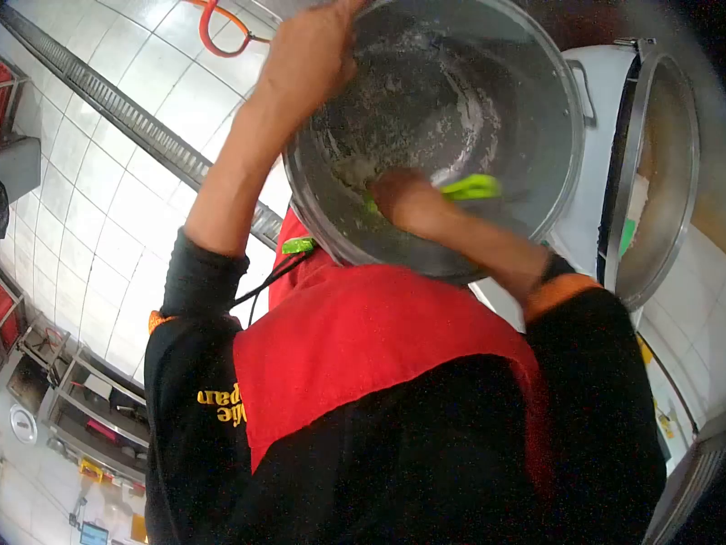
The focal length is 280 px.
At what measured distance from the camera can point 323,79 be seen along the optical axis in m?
0.157

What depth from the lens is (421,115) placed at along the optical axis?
45.0 cm

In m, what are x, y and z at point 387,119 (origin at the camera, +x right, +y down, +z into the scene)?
(0.049, -0.274, 0.448)

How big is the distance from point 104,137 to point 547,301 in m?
1.705

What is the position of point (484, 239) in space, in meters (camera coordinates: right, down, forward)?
(0.116, -0.031, 0.246)

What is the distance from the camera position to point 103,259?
1.091 metres

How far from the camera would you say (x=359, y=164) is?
474 mm

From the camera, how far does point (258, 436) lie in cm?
13.0

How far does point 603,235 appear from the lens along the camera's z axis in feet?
0.853

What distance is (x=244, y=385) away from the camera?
0.516ft

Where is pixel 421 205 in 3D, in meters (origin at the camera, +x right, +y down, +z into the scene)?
(0.061, -0.069, 0.280)

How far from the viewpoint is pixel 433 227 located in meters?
0.272

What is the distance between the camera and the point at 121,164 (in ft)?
2.834
